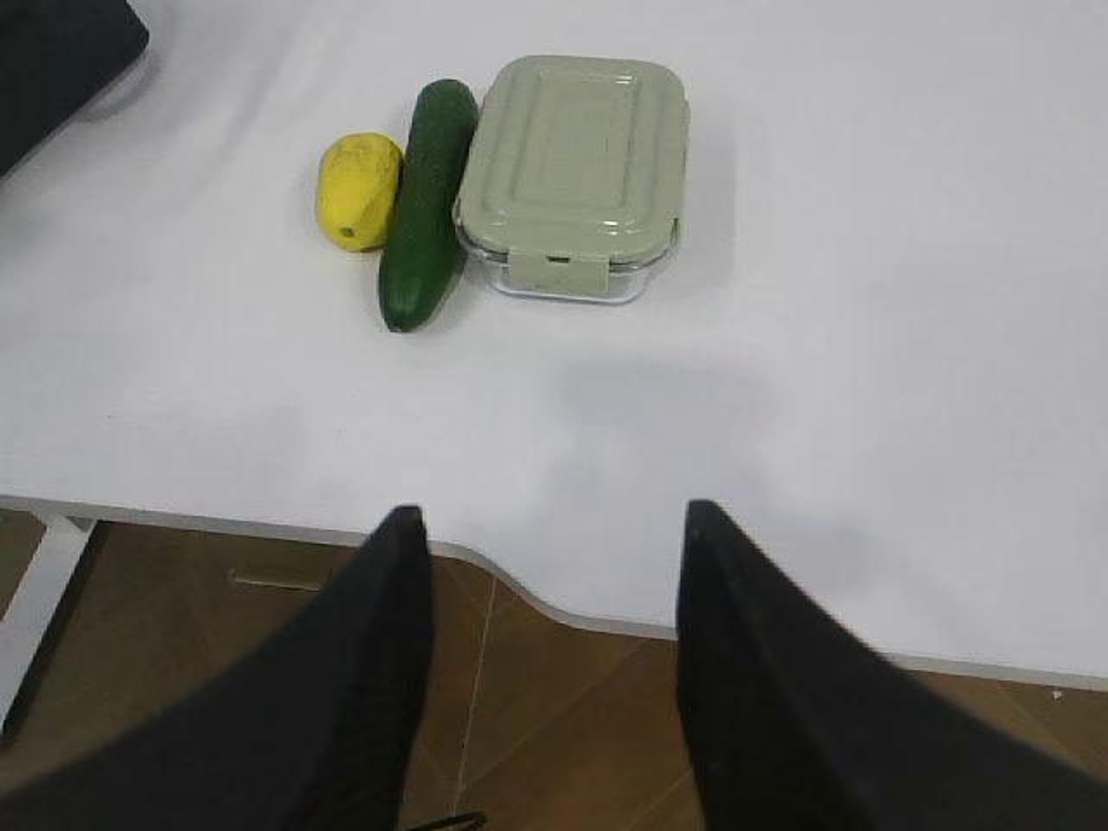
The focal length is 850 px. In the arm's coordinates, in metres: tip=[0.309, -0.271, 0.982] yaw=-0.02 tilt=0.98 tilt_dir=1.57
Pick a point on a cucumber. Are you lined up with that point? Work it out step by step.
Cucumber: pixel (421, 258)
Spot straight below the gripper: (556, 778)
Error right in the image: about -0.062 m
Error up in the image: about 0.230 m
Image right, in the arm's axes = (cos(yaw), sin(yaw)) = (cos(-0.02), sin(-0.02)) = (1.000, -0.020)
Image up, in the arm's axes = (-sin(yaw), cos(yaw)) = (0.020, 1.000)
Move = error right * image right + error up * image up = -0.062 * (1.000, -0.020) + 0.230 * (0.020, 1.000) = (-0.057, 0.231) m
Goal = tip + move = (0.309, -0.271) + (-0.057, 0.231) = (0.252, -0.040) m
Length of the move = sqrt((-0.057)^2 + 0.231^2) = 0.238 m
Lined up (within 0.02 m)? 0.238 >= 0.02, so no
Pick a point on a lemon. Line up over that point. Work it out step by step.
Lemon: pixel (359, 172)
Spot straight below the gripper: (556, 778)
Error right in the image: about -0.095 m
Error up in the image: about 0.278 m
Image right, in the arm's axes = (cos(yaw), sin(yaw)) = (cos(-0.02), sin(-0.02)) = (1.000, -0.020)
Image up, in the arm's axes = (-sin(yaw), cos(yaw)) = (0.020, 1.000)
Move = error right * image right + error up * image up = -0.095 * (1.000, -0.020) + 0.278 * (0.020, 1.000) = (-0.089, 0.280) m
Goal = tip + move = (0.309, -0.271) + (-0.089, 0.280) = (0.220, 0.009) m
Length of the move = sqrt((-0.089)^2 + 0.280^2) = 0.294 m
Lined up before moving (within 0.02 m)? 0.294 >= 0.02, so no
